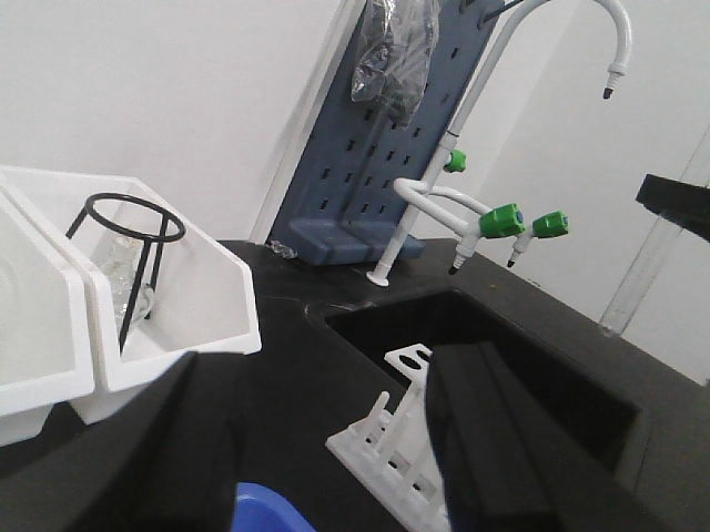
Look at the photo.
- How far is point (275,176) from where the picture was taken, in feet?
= 2.8
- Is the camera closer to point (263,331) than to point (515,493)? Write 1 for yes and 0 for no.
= 0
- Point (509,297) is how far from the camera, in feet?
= 4.1
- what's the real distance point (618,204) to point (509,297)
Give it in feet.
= 1.2
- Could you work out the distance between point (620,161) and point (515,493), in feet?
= 4.7
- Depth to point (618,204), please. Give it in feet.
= 4.4
